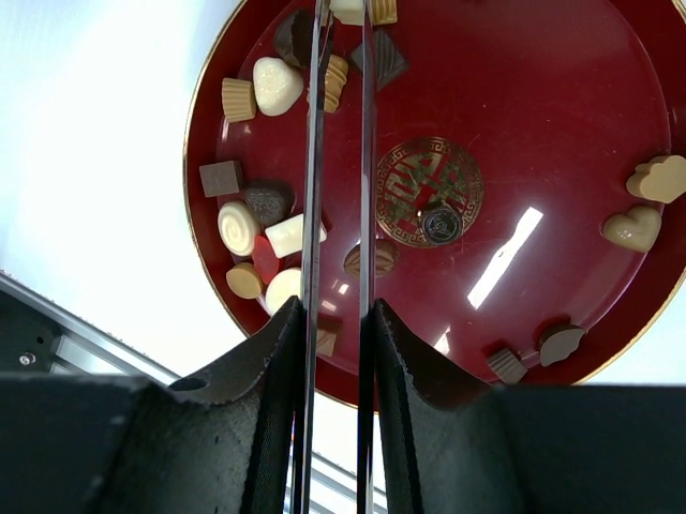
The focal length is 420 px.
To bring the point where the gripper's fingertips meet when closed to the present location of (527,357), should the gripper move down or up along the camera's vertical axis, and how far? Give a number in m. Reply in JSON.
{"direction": "down", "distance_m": 0.050}

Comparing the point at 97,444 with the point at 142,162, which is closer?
the point at 97,444

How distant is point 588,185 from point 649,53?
0.242ft

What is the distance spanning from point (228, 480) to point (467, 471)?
35mm

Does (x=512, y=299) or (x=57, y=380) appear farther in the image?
(x=512, y=299)

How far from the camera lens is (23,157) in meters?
0.304

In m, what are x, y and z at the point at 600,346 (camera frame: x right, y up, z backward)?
(0.158, -0.056, -0.257)

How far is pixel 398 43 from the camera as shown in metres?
0.242

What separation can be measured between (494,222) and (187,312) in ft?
0.755

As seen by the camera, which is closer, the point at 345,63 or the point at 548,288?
the point at 345,63

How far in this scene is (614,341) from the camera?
25.3cm

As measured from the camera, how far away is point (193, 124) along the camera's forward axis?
0.829 ft

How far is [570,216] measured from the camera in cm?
25.5

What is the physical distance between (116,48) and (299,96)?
12.8cm

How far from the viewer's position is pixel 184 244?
304 millimetres

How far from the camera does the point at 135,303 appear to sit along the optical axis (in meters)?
0.324

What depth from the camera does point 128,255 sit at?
313 millimetres

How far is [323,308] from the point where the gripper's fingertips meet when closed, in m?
0.148

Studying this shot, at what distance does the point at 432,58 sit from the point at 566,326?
0.185 meters

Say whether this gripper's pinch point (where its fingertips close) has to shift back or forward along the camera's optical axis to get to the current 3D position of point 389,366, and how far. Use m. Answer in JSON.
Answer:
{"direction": "back", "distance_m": 0.063}

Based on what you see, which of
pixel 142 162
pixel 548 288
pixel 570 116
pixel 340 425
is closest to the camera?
pixel 570 116

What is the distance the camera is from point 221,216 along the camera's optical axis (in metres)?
0.276

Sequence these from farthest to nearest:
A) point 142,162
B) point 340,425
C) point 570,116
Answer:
point 340,425
point 142,162
point 570,116

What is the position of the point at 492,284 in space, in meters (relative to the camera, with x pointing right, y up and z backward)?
(0.097, -0.018, -0.274)

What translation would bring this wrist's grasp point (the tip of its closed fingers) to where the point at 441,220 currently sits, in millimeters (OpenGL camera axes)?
(61, 40, -104)

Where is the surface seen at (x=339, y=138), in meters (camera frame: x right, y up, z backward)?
(-0.003, 0.074, -0.263)

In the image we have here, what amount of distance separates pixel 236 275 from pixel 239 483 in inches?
8.91
